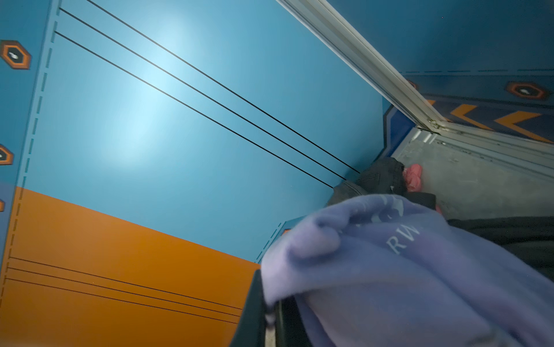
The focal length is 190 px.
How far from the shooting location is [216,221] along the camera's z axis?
0.540 metres

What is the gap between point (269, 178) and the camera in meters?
0.517

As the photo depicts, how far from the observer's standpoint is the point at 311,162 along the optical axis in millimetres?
519

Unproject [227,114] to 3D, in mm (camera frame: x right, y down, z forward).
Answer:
(-98, -113, 439)

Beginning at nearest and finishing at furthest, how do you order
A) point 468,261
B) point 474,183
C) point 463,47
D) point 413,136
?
1. point 468,261
2. point 463,47
3. point 474,183
4. point 413,136

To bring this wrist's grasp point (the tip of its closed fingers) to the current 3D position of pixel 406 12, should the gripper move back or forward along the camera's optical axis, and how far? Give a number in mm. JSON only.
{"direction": "forward", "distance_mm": 172}

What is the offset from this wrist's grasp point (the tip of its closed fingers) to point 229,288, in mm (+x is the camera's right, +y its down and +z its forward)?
(-135, 325, 552)

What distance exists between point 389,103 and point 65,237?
87.2 cm

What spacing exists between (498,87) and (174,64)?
1.781 feet

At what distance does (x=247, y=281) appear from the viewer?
64.6 cm

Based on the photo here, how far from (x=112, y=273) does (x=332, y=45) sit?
0.789m

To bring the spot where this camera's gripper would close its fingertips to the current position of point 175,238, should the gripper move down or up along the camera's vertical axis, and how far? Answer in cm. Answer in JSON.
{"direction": "down", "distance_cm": 13.4}

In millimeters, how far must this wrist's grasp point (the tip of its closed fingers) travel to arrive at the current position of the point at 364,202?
73

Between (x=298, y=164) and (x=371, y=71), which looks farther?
(x=298, y=164)

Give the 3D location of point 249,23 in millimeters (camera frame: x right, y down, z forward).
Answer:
(-42, -266, 381)

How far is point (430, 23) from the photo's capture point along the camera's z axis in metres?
0.259

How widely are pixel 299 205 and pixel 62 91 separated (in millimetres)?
574

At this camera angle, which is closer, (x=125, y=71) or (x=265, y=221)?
(x=125, y=71)

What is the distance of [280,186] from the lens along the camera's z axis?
0.532 metres

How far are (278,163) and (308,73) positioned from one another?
0.208m

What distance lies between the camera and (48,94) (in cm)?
37.2

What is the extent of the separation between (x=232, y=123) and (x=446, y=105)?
46.8 centimetres

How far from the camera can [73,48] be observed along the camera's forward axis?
13.91 inches

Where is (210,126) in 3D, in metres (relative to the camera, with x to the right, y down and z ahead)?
(-0.137, -0.089, 0.443)

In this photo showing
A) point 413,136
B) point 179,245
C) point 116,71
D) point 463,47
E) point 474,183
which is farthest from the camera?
point 179,245

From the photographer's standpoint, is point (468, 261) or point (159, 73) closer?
point (468, 261)

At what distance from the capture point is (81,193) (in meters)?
0.451
